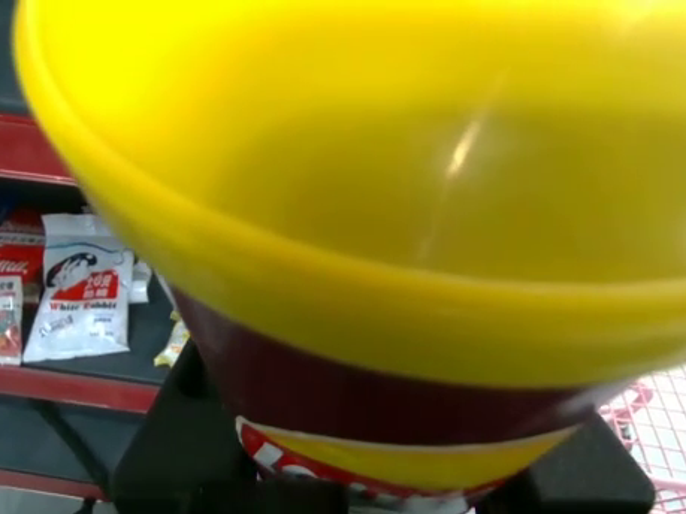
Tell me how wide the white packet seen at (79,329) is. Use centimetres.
11.6 centimeters
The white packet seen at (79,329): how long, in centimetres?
20.7 centimeters
